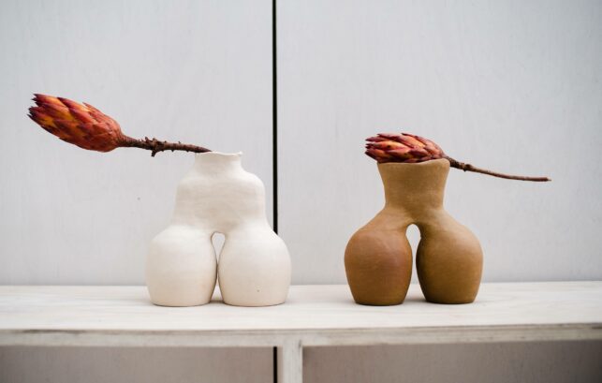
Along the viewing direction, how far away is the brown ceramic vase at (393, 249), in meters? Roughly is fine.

0.69 m

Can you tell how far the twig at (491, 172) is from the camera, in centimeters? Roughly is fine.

76 cm

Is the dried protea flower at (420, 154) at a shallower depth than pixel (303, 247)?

Yes

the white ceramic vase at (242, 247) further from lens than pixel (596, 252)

No

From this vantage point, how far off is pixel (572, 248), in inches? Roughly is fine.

37 in

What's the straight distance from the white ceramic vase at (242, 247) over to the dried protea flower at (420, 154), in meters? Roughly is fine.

0.21 m

